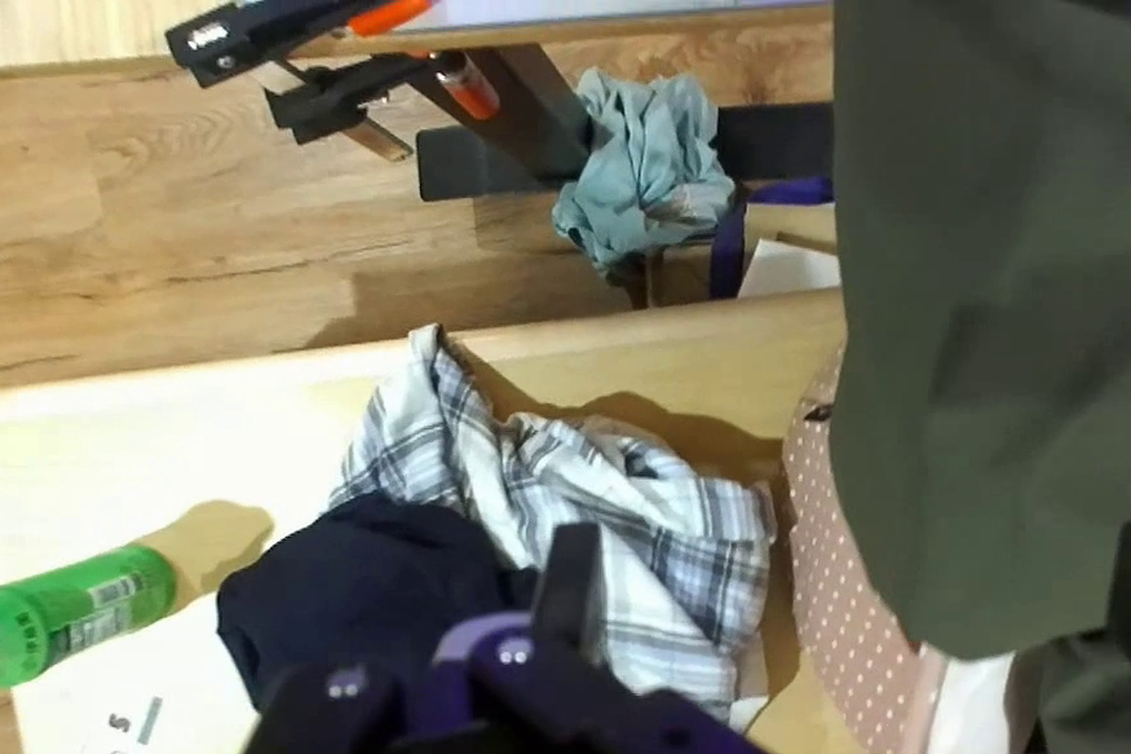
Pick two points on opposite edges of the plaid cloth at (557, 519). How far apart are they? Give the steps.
Actual span: about 33.0 cm
Edge pixels: (363, 422), (758, 619)
Apparent span = sqrt((758 - 363)^2 + (619 - 422)^2) = 441 px
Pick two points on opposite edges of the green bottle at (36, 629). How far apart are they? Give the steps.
Actual span: about 6.0 cm
Edge pixels: (20, 580), (49, 667)
Apparent span = sqrt((49 - 20)^2 + (667 - 580)^2) = 92 px
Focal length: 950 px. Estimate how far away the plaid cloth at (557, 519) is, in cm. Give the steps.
Distance = focal length * actual span / apparent span = 950 * 33.0 / 441 = 71.1 cm
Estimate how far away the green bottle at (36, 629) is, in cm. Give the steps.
Distance = focal length * actual span / apparent span = 950 * 6.0 / 92 = 62.0 cm
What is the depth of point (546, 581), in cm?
13.5
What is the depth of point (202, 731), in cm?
77.2
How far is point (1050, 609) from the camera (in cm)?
24.5
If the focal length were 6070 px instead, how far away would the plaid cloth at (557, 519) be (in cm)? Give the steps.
Distance = focal length * actual span / apparent span = 6070 * 33.0 / 441 = 454.2 cm
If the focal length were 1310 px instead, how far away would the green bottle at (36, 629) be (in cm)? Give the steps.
Distance = focal length * actual span / apparent span = 1310 * 6.0 / 92 = 85.4 cm
